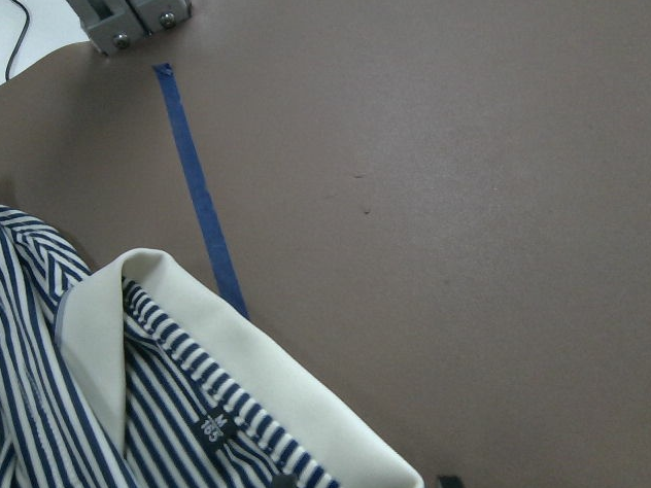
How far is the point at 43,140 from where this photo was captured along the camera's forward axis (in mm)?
299

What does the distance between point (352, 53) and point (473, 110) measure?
82mm

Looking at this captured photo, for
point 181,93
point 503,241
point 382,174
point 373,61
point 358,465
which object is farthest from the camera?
point 181,93

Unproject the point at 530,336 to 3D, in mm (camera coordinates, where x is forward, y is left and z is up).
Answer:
(188, -81, -36)

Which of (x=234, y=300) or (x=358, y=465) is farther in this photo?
(x=234, y=300)

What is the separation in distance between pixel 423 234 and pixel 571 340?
0.241ft

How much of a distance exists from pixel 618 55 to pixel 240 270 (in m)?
0.218

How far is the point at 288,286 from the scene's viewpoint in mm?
220

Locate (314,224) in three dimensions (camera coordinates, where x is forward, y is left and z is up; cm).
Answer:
(23.2, 0.5, 0.9)

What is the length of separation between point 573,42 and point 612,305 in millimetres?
145

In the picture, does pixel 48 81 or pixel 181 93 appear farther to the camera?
pixel 48 81

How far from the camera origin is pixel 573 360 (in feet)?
0.594

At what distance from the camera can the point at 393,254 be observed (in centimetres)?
21.6

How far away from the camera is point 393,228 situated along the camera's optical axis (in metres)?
0.222

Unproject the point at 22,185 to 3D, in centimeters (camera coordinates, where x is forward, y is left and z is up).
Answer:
(28.6, 18.2, 3.5)

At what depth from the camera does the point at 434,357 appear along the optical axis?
193mm

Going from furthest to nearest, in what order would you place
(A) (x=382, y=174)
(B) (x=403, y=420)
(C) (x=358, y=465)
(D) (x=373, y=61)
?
(D) (x=373, y=61), (A) (x=382, y=174), (B) (x=403, y=420), (C) (x=358, y=465)

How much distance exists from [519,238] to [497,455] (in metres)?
0.090

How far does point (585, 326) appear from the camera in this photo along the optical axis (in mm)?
186

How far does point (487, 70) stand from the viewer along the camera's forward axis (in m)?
0.252

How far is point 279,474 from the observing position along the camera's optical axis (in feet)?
0.554

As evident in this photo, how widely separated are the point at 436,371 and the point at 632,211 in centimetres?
10.9

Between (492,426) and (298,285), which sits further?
(298,285)
